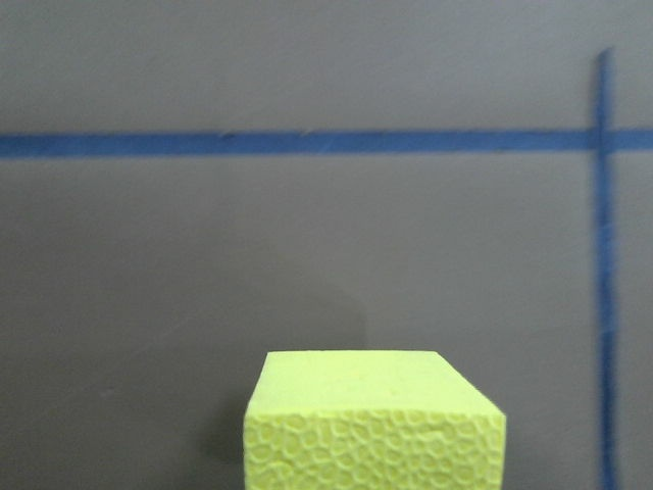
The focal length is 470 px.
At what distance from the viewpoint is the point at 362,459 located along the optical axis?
4.53 inches

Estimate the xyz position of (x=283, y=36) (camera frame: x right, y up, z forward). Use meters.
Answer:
(-0.019, 0.091, 0.203)

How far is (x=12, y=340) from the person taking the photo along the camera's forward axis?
0.614ft

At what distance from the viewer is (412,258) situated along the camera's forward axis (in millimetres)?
205

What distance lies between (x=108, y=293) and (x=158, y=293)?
20mm

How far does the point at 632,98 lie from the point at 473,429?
0.19 meters

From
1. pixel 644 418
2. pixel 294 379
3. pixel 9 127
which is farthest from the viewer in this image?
pixel 644 418

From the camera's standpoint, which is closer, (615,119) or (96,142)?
(96,142)

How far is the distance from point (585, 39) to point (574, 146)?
0.05 meters

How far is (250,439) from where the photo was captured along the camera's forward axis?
113mm

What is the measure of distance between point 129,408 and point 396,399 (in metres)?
0.12

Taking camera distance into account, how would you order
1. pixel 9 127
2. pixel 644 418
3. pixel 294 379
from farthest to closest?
1. pixel 644 418
2. pixel 9 127
3. pixel 294 379

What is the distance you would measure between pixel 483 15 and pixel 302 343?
6.53 inches

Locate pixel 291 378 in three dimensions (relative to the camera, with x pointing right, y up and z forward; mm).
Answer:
(-10, -37, 135)

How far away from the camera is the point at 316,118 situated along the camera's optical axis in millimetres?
204

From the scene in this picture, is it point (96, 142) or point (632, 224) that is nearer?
point (96, 142)

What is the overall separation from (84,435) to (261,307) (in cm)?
8.6

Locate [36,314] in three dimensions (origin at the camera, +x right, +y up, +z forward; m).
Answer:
(-0.116, -0.027, 0.189)

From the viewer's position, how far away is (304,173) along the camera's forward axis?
0.20m

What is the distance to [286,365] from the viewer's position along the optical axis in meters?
0.15

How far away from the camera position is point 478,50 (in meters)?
0.21

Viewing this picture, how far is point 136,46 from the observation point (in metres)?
0.20
